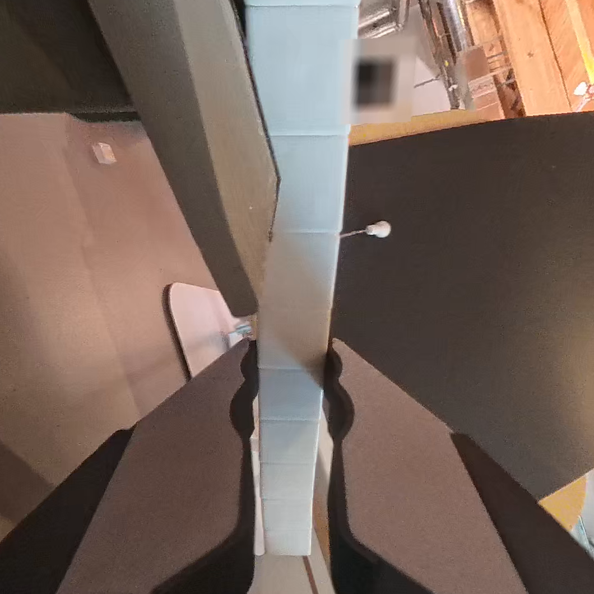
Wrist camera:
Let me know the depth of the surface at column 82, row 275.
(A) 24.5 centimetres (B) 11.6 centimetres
A
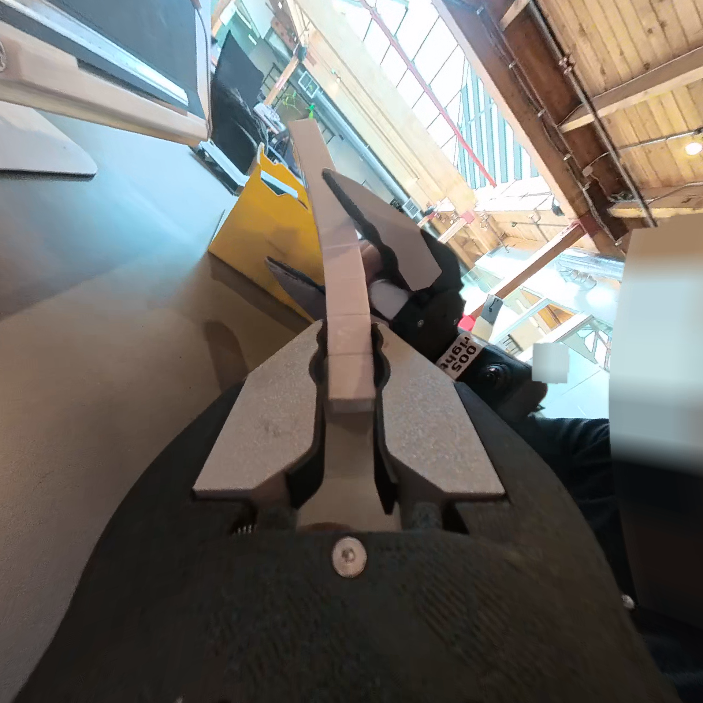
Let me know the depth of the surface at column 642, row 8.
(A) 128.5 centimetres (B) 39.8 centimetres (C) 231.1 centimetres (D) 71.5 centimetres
C
